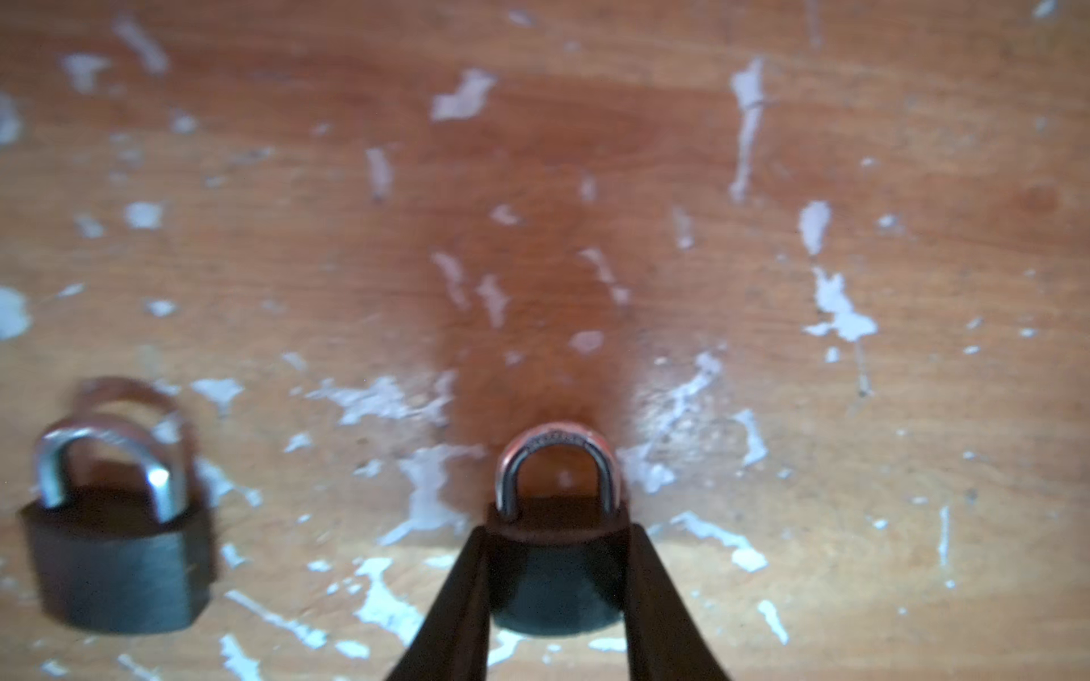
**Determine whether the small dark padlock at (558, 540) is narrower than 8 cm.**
Yes.

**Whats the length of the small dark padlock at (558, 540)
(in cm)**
4.5 cm.

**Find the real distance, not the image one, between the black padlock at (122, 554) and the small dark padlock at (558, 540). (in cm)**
9.4 cm.

